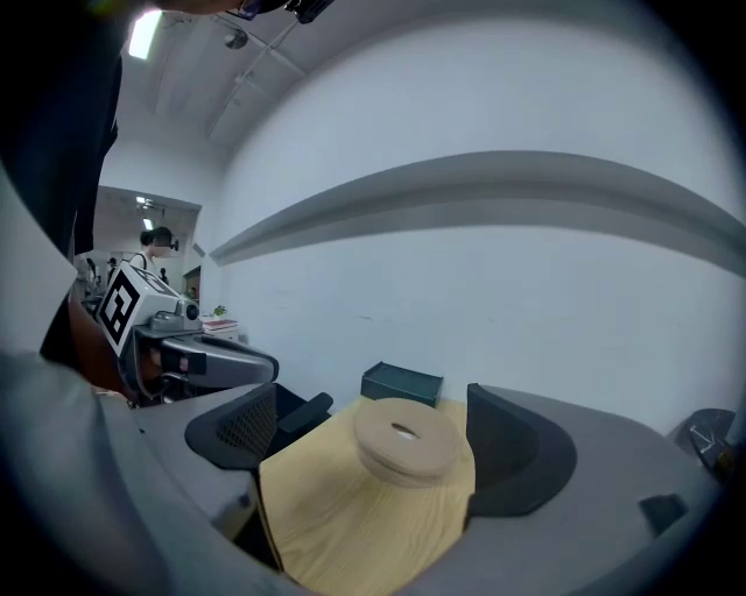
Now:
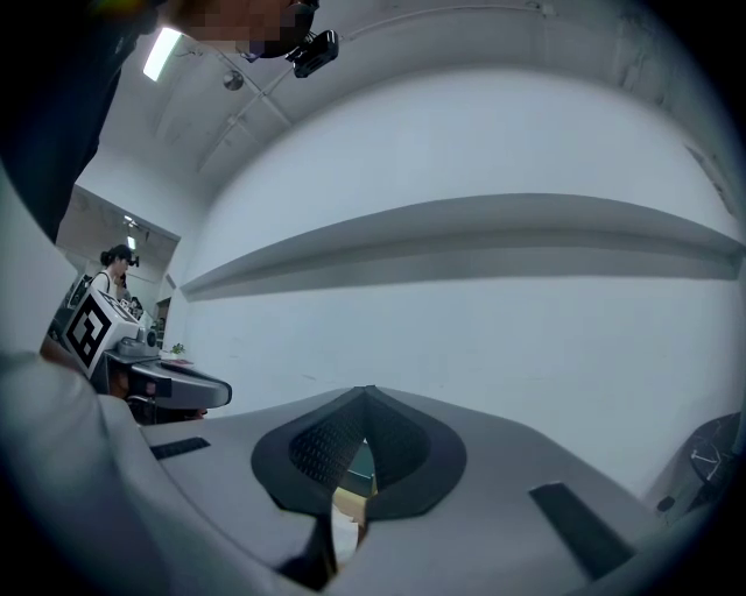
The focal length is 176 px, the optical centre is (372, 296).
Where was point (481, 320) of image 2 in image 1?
[521, 261]
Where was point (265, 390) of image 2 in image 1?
[313, 337]
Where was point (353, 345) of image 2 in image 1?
[403, 285]
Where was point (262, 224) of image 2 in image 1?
[296, 176]
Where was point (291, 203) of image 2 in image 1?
[328, 152]
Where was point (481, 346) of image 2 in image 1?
[520, 284]
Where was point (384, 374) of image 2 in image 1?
[433, 309]
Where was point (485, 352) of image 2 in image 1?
[523, 289]
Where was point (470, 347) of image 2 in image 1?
[510, 284]
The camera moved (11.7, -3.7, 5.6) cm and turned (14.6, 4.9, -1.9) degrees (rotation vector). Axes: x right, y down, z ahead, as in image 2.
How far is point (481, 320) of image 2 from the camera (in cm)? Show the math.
In image 1: (521, 261)
Lens distortion: too large to triangulate
Depth ≈ 42.4 cm
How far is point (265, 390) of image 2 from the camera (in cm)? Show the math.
In image 1: (313, 337)
Lens distortion: too large to triangulate
Depth ≈ 67.6 cm
